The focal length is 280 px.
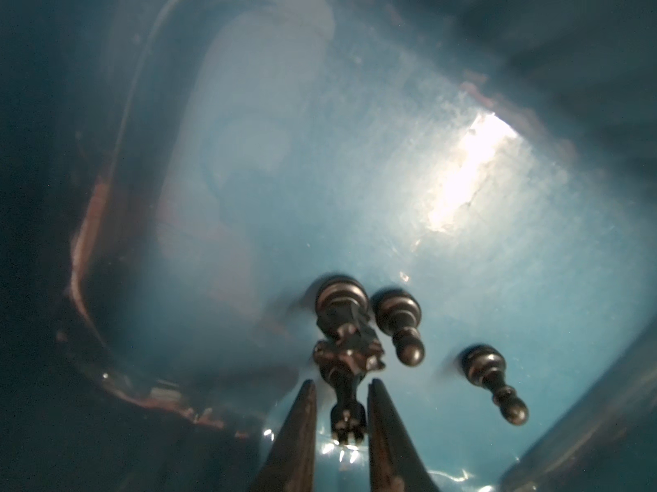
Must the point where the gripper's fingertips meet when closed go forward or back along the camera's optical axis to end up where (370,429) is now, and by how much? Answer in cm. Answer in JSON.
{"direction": "back", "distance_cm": 2.2}

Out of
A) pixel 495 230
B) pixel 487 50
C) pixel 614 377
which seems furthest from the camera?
pixel 614 377

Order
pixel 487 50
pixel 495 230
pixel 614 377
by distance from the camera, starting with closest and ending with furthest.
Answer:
pixel 487 50 < pixel 495 230 < pixel 614 377

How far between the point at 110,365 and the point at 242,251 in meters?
0.06

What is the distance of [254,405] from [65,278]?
7.4cm

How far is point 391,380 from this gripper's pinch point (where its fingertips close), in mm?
26

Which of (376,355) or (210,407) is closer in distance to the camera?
(376,355)

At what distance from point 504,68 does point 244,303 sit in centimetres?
10.0

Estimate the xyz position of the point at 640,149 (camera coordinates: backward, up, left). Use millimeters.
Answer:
(-70, 24, -84)

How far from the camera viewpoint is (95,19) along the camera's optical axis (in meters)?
0.06

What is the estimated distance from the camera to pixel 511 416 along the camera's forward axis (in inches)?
3.44

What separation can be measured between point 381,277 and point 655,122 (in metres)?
0.08

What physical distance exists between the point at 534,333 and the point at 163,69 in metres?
0.15

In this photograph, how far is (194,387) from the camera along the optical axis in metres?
0.10

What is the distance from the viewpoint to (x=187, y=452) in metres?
0.10

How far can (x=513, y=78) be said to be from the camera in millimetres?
70

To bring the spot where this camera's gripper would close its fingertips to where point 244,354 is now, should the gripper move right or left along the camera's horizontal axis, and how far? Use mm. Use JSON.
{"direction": "left", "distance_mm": 34}

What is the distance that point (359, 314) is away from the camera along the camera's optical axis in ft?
0.28

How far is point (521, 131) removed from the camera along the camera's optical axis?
0.08 metres

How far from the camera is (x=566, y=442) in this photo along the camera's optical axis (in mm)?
126

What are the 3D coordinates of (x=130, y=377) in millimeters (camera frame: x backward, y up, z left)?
(-100, -43, 69)

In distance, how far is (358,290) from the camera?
9.0 centimetres

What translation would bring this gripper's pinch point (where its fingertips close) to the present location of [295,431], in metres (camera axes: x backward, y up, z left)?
(0.023, 0.005, 0.011)

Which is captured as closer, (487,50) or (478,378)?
(487,50)

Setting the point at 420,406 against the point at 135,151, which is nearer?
the point at 135,151

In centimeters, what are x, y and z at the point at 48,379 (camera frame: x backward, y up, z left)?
(-8.4, -3.6, 8.2)

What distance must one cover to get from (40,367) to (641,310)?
0.21 metres
